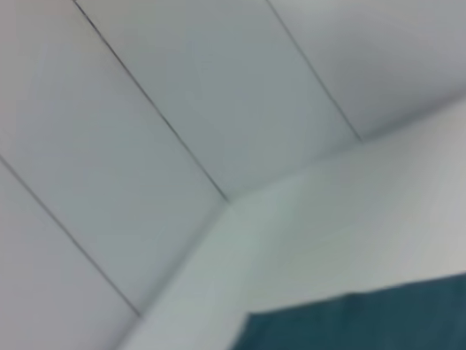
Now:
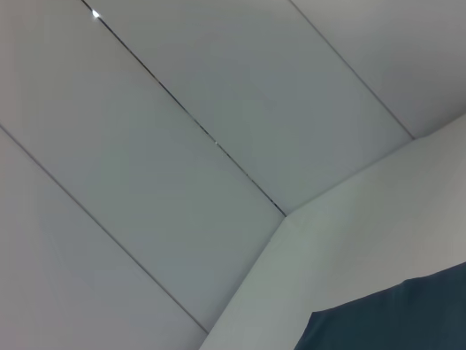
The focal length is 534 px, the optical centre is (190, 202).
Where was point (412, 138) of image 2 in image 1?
[359, 140]
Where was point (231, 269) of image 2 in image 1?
[168, 253]
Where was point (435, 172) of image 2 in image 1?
[379, 179]
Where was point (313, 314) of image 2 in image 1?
[248, 313]
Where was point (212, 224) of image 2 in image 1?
[154, 206]
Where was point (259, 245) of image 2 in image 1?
[199, 230]
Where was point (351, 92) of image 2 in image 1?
[305, 87]
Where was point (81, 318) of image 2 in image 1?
[7, 296]
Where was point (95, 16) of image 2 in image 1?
out of view
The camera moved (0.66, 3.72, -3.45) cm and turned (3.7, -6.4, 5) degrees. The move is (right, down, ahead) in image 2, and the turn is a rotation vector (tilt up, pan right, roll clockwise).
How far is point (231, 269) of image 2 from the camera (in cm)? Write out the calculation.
In image 1: (168, 253)
Lens distortion: small
With the camera's turn undone = (168, 253) rotated by (-3.7, 6.4, -5) degrees = (234, 287)
Parallax in y = 287 - 269 = 18 px
Pixels from centre = 287 - 202 = 85 px
Depth = (focal length * move down - pixels from centre * move ahead) / parallax = (534 * 3.72 - 85 * (-3.45)) / 18 = (1986.48 - (-293.25)) / 18 = 2279.73 / 18 = 126.7 cm
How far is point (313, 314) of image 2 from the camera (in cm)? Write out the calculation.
In image 1: (248, 313)
Lens distortion: small
With the camera's turn undone = (248, 313) rotated by (-3.7, 6.4, -5) degrees = (322, 344)
Parallax in y = 344 - 314 = 30 px
Pixels from centre = 344 - 202 = 142 px
Depth = (focal length * move down - pixels from centre * move ahead) / parallax = (534 * 3.72 - 142 * (-3.45)) / 30 = (1986.48 - (-489.9)) / 30 = 2476.38 / 30 = 82.5 cm
